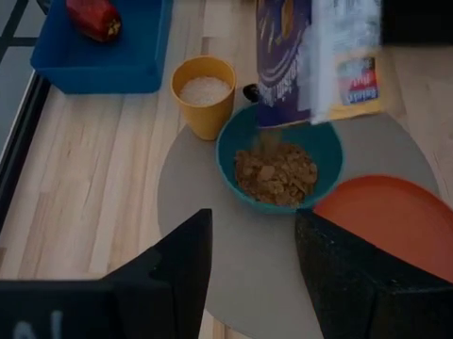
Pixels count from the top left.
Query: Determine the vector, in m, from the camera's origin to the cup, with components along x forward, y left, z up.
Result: (0.380, 0.030, 0.067)
